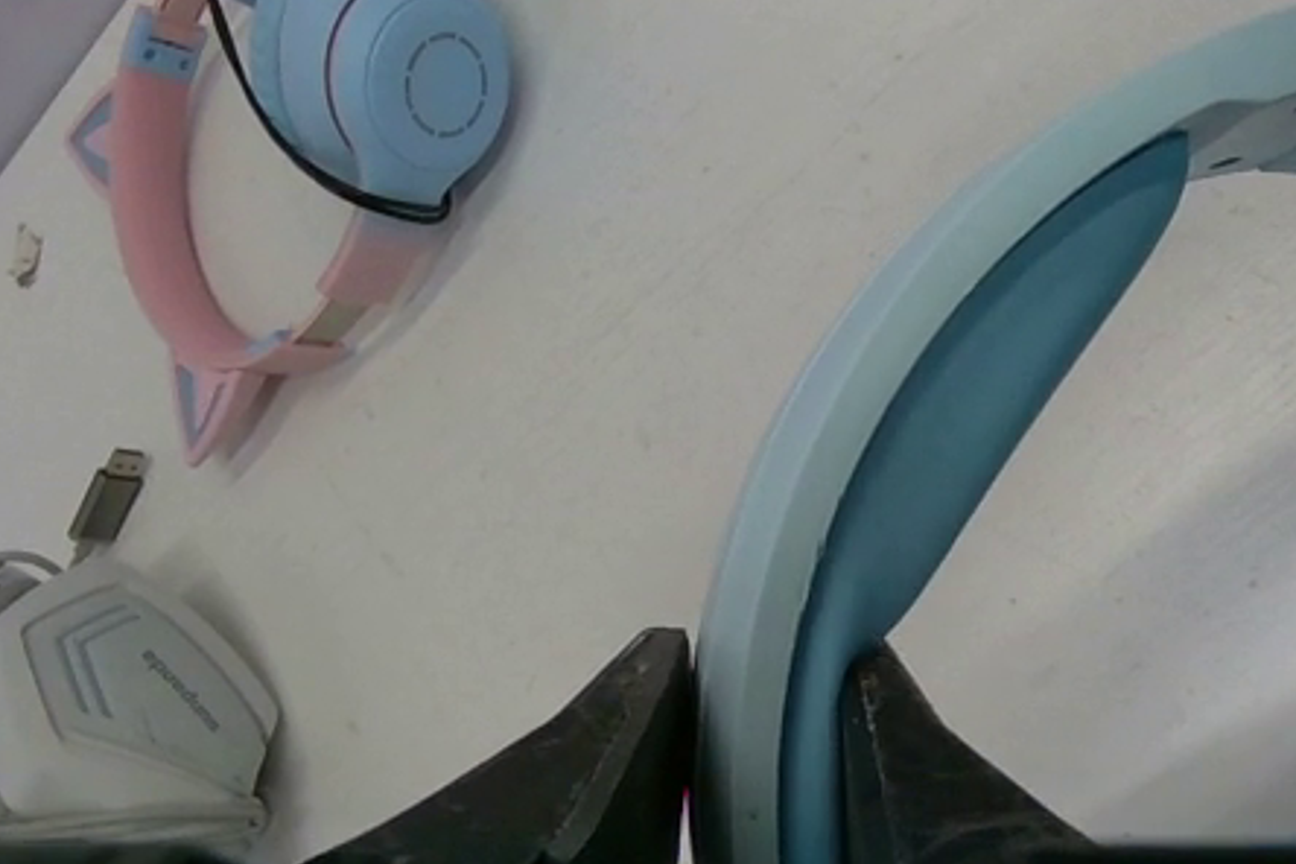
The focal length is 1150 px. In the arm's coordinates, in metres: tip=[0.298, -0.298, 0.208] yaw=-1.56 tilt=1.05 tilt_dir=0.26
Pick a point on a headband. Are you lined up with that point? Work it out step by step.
Headband: pixel (1063, 197)
Going straight down, the gripper lands at: (1067, 659)
Error right in the picture ≈ 0.044 m
Error up in the picture ≈ 0.047 m
Picture right, in the arm's axes = (cos(yaw), sin(yaw)) = (cos(-1.56), sin(-1.56)) = (0.011, -1.000)
Picture up, in the arm's axes = (-sin(yaw), cos(yaw)) = (1.000, 0.011)
Move = error right × picture right + error up × picture up = 0.044 × (0.011, -1.000) + 0.047 × (1.000, 0.011) = (0.047, -0.043) m
New position = tip + move = (0.298, -0.298) + (0.047, -0.043) = (0.345, -0.341) m
Distance to move = √(0.047² + (-0.043)²) = 0.064 m
Lined up (within 0.02 m)? 0.064 ≥ 0.02, so no
